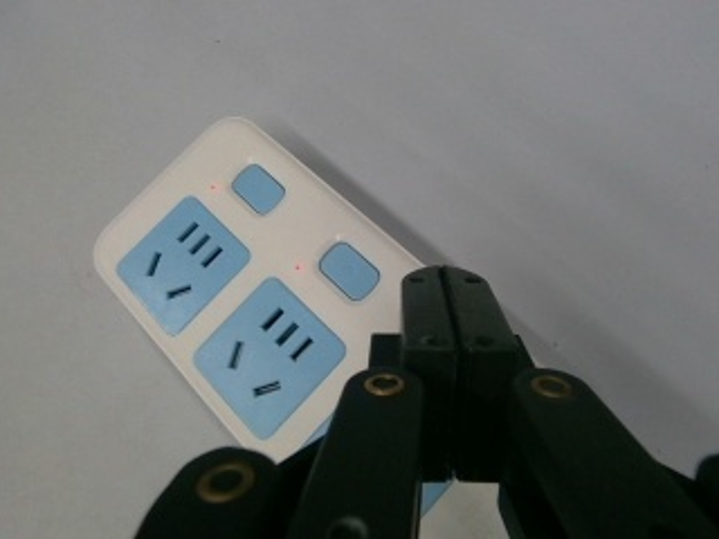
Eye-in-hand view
Suppose the power strip located at column 234, row 304 is to be moved into the small blue switch button located at column 349, row 270's column of the photo. Is the needed shift toward the right? yes
To move the power strip located at column 234, row 304 to the centre of the picture, should it be slid left or right? right
